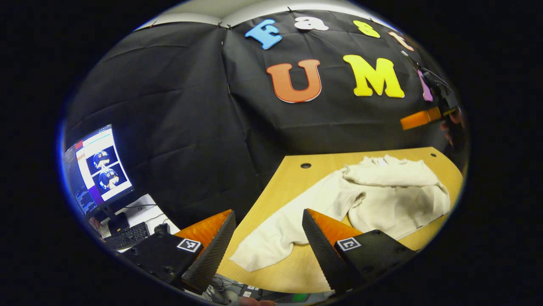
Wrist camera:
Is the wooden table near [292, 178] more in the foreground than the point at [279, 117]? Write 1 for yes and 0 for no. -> 1
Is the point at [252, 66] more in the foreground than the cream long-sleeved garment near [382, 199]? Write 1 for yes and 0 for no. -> 0
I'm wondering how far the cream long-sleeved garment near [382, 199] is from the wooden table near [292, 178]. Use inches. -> approx 13.9 in
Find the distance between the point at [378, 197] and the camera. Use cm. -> Roughly 29.3 cm.
